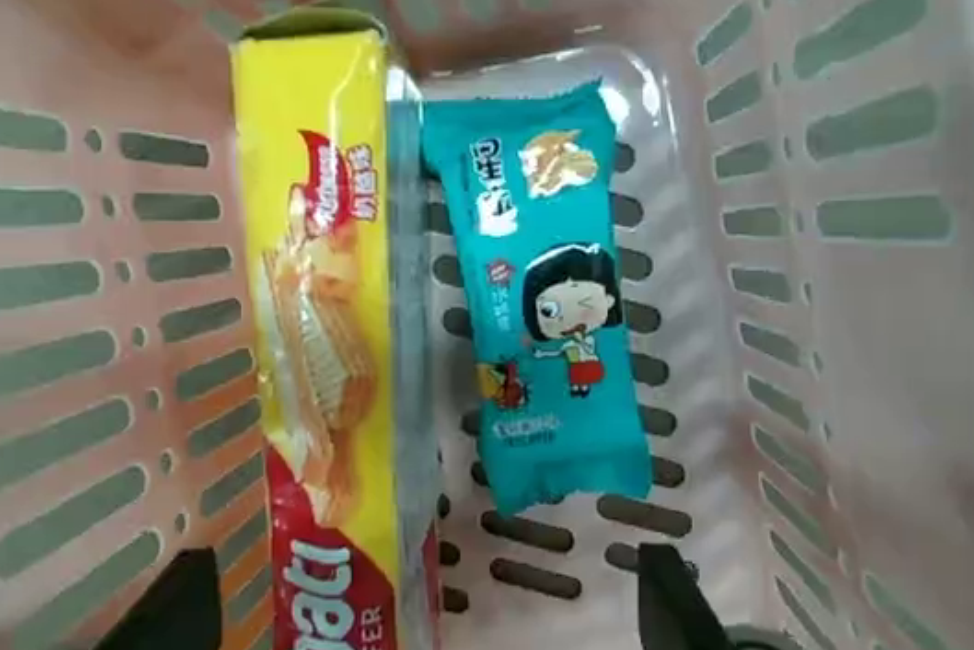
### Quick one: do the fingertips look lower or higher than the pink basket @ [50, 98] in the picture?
lower

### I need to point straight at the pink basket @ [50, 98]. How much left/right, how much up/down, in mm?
left 88 / up 100

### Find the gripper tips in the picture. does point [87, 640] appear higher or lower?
lower

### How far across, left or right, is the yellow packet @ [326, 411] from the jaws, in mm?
left 23

